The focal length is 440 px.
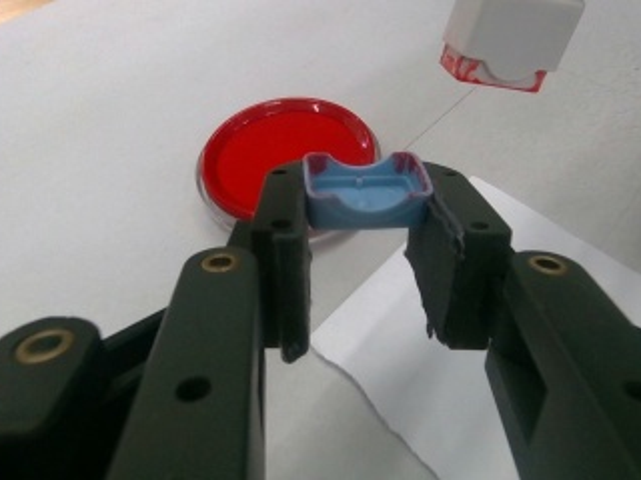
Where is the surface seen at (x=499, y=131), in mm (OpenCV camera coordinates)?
(88, -53, 209)

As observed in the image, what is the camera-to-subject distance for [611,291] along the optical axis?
15.5 centimetres

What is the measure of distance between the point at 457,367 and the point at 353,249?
60 mm

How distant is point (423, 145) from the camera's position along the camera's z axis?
20.7cm

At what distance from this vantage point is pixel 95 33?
293 millimetres

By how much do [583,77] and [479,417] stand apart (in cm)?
19.6

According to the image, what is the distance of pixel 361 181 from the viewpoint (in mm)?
85

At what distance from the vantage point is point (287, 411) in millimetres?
139

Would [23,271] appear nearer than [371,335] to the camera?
No

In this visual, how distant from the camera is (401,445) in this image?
0.131 meters

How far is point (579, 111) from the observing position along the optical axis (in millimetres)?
213

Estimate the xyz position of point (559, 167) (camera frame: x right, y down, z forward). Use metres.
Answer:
(0.108, -0.033, 0.192)

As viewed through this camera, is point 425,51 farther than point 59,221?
Yes

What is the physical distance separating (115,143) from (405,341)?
176mm

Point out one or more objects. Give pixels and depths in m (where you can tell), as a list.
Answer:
- bright red round dish [287,151]
- pale blue cap [367,189]: 0.084 m

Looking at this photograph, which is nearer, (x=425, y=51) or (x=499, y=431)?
(x=499, y=431)

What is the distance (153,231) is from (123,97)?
0.345 ft

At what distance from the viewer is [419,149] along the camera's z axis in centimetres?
20.6
